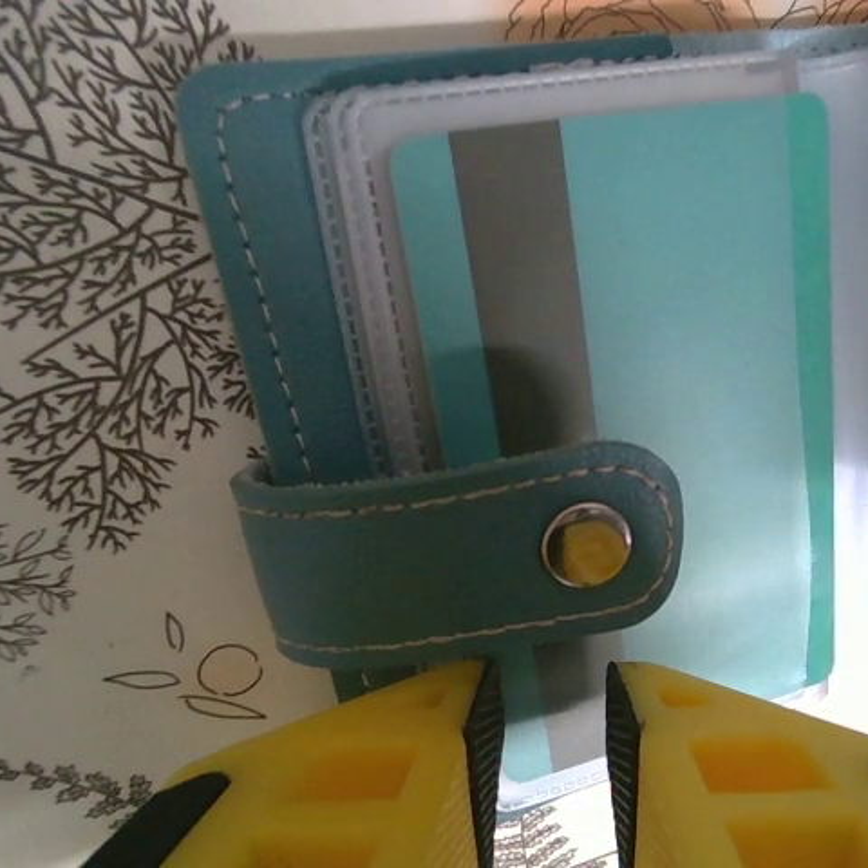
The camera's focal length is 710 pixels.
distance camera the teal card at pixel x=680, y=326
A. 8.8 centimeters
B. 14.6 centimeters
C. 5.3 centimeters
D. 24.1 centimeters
A
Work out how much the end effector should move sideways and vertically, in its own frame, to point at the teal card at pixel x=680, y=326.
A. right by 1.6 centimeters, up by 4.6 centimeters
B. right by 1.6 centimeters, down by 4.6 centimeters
A
